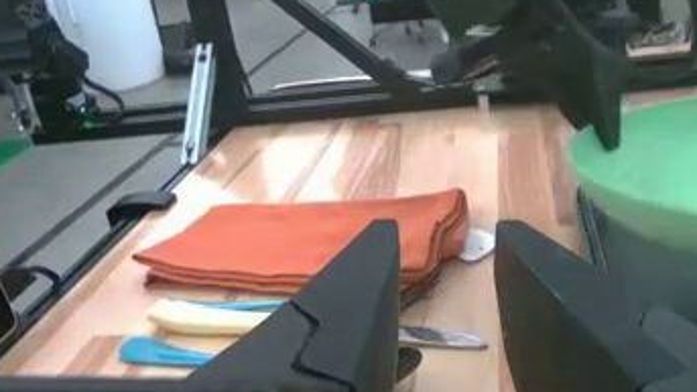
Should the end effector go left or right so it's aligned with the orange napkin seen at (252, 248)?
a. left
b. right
a.
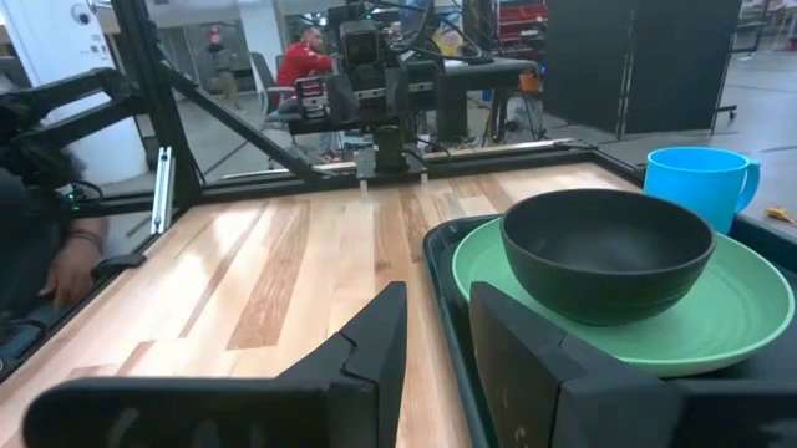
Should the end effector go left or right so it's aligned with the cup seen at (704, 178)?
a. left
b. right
b.
